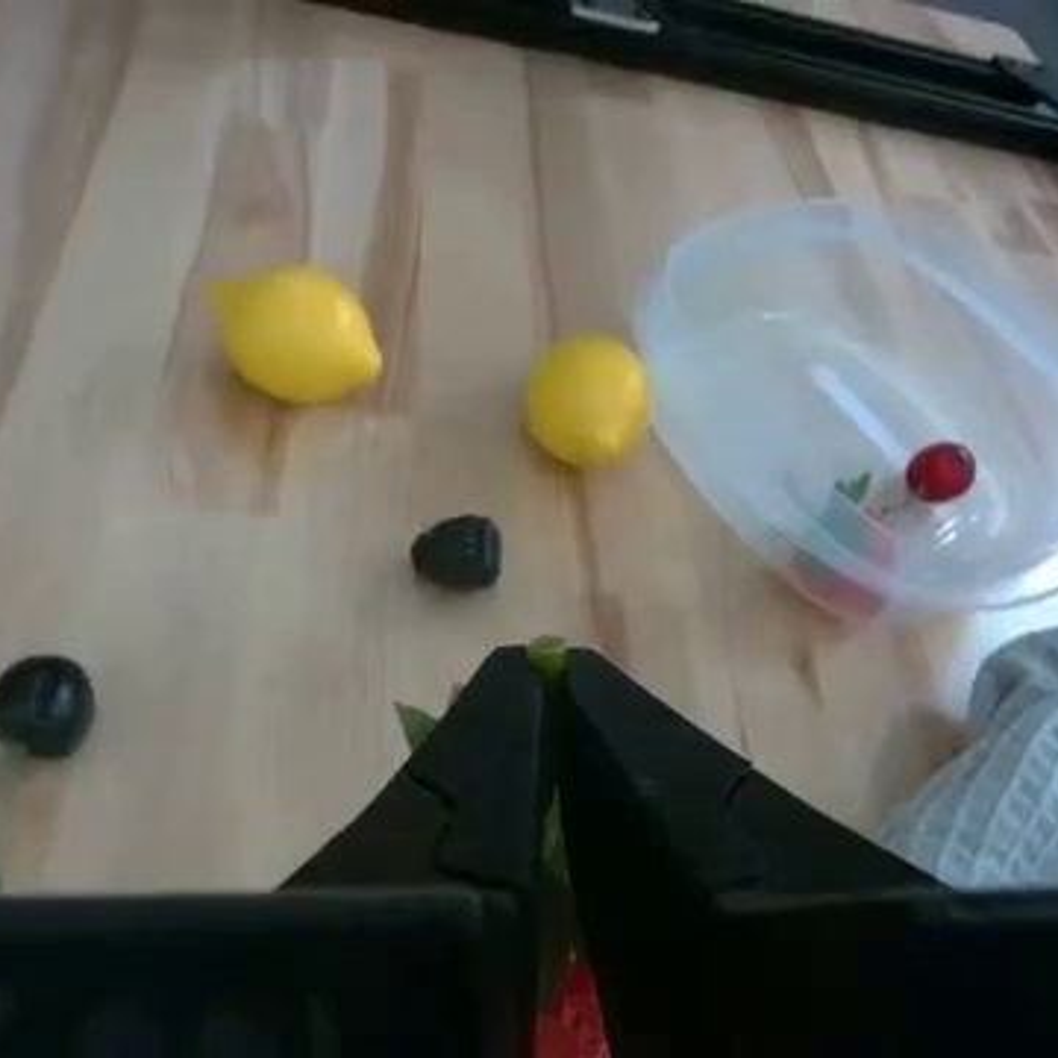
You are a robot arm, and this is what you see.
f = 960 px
Query: Real-world size check: the lemon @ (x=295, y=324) or the stalked dark red cherry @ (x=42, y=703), which is smaller?
A: the stalked dark red cherry
B: the lemon
Result: A
Query: If the robot picked up the lemon and carried it over to the stalked dark red cherry, would it move up or down in the image?
A: down
B: up
Result: A
Query: If the robot picked up the lemon, would it need to carry it left or right to reach the stalked dark red cherry?
A: right
B: left
Result: B
